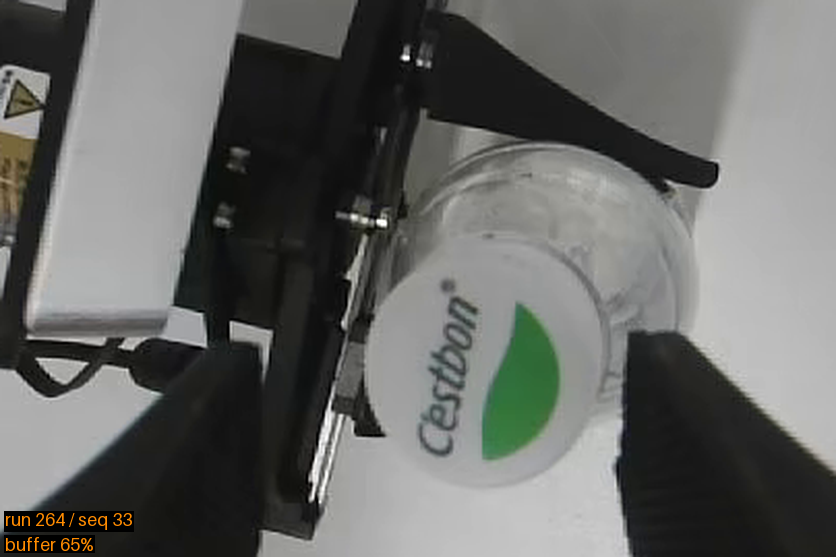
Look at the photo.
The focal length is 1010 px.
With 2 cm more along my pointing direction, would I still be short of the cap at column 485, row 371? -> no
